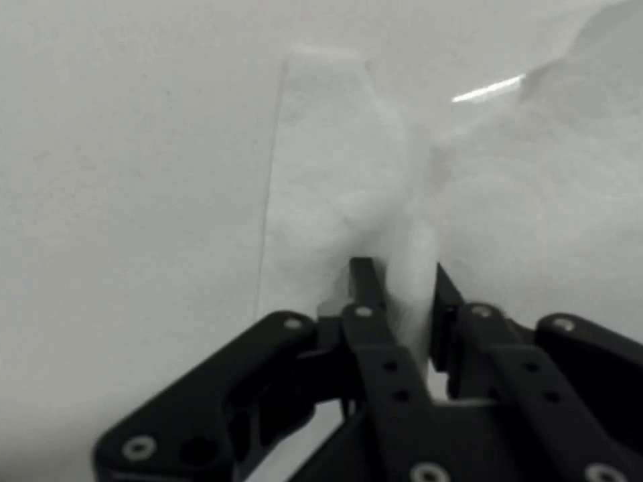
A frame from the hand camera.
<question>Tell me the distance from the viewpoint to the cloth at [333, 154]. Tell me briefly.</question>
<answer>The range from the camera to the cloth at [333, 154] is 16.2 cm.</answer>
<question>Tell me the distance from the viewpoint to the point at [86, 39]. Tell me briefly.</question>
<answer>The range from the camera to the point at [86, 39] is 15.1 cm.</answer>
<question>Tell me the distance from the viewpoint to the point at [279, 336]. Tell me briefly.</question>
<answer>The range from the camera to the point at [279, 336] is 11.5 cm.</answer>
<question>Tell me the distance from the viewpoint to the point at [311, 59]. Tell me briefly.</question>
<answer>The range from the camera to the point at [311, 59] is 15.4 cm.</answer>
